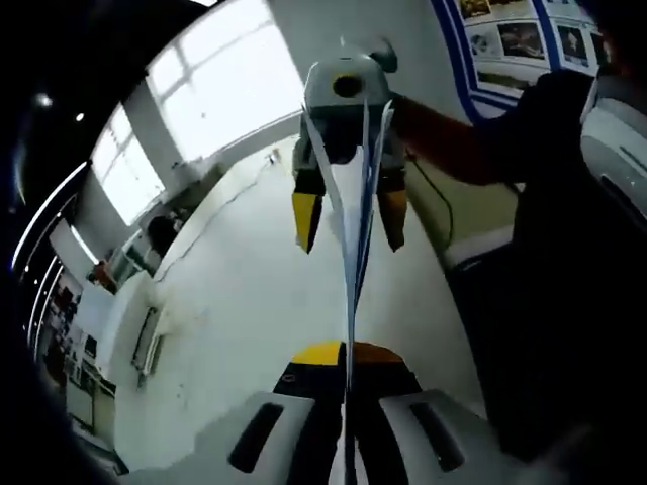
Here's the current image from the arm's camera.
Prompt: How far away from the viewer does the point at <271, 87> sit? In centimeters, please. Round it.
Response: about 168 centimeters

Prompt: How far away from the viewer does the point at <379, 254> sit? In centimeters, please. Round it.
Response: about 42 centimeters

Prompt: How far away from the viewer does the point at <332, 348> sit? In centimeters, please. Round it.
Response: about 10 centimeters

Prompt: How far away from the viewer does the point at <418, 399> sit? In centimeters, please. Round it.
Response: about 5 centimeters

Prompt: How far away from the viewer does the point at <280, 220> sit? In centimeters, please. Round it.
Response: about 64 centimeters

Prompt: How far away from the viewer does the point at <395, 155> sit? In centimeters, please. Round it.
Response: about 17 centimeters

